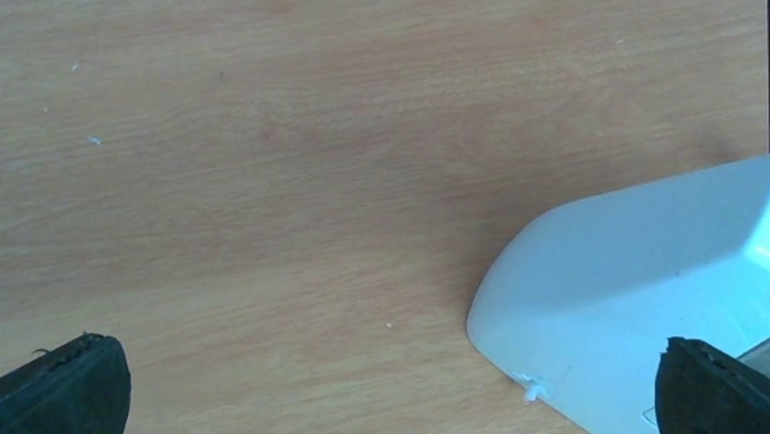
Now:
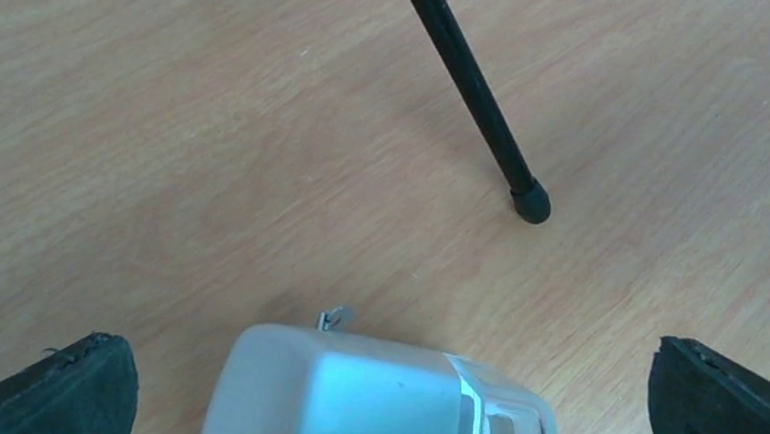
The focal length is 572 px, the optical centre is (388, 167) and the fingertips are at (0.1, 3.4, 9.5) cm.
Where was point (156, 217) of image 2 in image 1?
[482, 119]
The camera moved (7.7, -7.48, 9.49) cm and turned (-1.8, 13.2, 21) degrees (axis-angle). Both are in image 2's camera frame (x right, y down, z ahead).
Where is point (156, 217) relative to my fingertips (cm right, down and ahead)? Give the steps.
Same point in image 1: (482, 119)
Lens distortion: small
With the camera's turn undone = (482, 119) rotated by (1.8, -13.2, -21) degrees = (326, 95)
Parallax in x = 326 − 156 = 170 px
Pixels from centre = 326 − 388 = -62 px
Depth = (focal length × move right − pixels from centre × move ahead) / parallax = (572 × 7.7 − (-62) × 9.49) / 170 = (4404.4 − (-588.38)) / 170 = 4992.78 / 170 = 29.4 cm
Right of the camera = (x − centre x) × depth / focal length = (156 − 388) × 29.4 / 572 = -11.9 cm
Down from the camera = (y − centre y) × depth / focal length = (217 − 167) × 29.4 / 572 = 2.6 cm
Offset = (right, down, depth) − fingertips = (-11.9, 2.6, 29.4) − (0.1, 3.4, 9.5) = (-12.0, -0.8, 19.9) cm
Between the fingers? no
